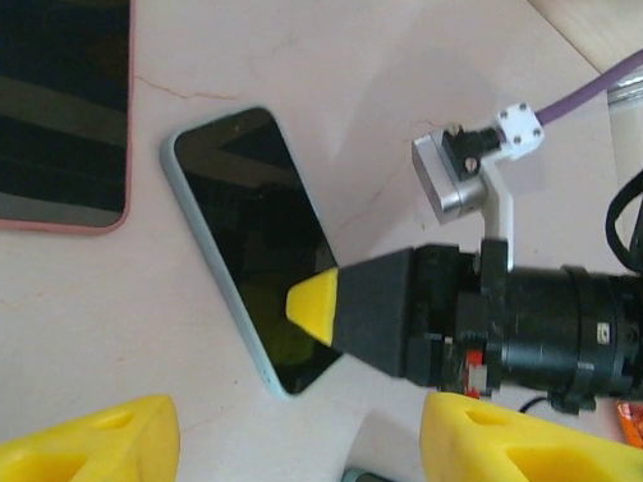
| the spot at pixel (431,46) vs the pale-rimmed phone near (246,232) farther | the spot at pixel (431,46) |
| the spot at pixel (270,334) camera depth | 25.7 cm |
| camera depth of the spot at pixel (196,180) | 23.8 cm |
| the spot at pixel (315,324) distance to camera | 24.0 cm |
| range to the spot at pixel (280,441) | 26.0 cm |
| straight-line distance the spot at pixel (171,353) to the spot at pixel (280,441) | 7.8 cm |
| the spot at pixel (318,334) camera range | 23.7 cm |
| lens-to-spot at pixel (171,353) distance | 22.6 cm |
